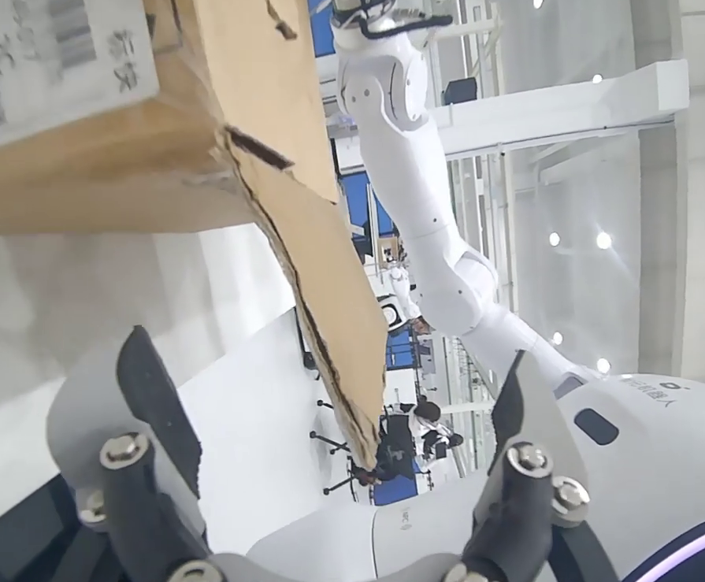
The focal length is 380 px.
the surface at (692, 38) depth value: 3.8 m
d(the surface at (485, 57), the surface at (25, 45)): 6.6 m
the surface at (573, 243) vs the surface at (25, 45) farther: the surface at (573, 243)
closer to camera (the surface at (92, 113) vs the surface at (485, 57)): the surface at (92, 113)
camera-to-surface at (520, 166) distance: 6.3 m
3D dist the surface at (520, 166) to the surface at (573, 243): 1.5 m
